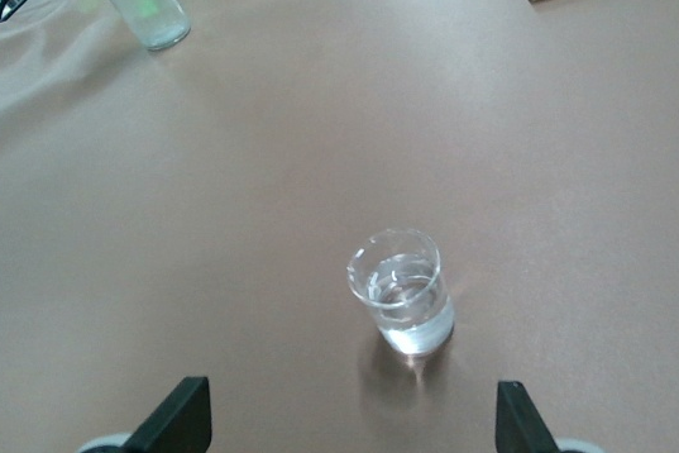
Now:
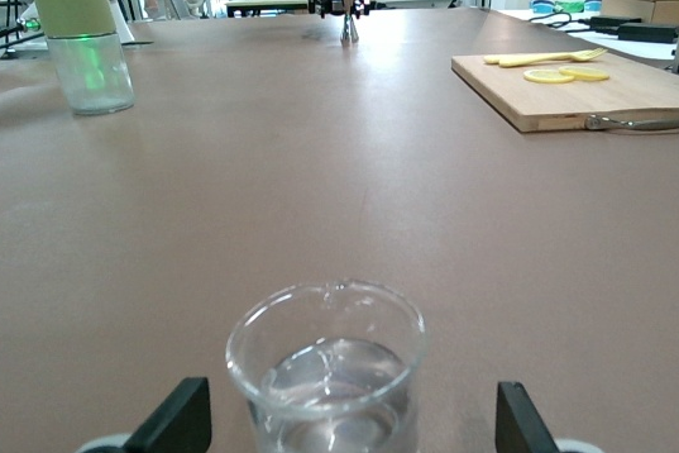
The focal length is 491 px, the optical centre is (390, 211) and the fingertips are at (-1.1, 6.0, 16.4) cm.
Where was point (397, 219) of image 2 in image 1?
[431, 129]
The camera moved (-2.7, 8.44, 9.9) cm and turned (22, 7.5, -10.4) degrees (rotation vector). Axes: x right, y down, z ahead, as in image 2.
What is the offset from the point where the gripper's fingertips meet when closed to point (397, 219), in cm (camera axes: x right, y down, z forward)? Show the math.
In image 1: (431, 129)
Lens distortion: small
With the camera's turn undone = (431, 129) rotated by (-22, -7.5, 10.4) degrees = (363, 322)
Parallax in y = 322 - 219 = 103 px
Pixels from centre = 322 - 211 = 111 px
Depth = (focal length · move down - pixels from centre · move ahead) / parallax = (491 · 8.44 - 111 · 9.9) / 103 = (4144.04 - 1098.9) / 103 = 3045.14 / 103 = 29.6 cm
Right of the camera = (x - centre x) · depth / focal length = (397 - 390) · 29.6 / 491 = 0.4 cm
Down from the camera = (y - centre y) · depth / focal length = (219 - 211) · 29.6 / 491 = 0.5 cm
From the fingertips = (right, down, depth) - fingertips = (0.4, 0.5, 29.6) - (-1.1, 6.0, 16.4) = (1.5, -5.5, 13.2) cm
Would the fingertips close on that exact spot? no
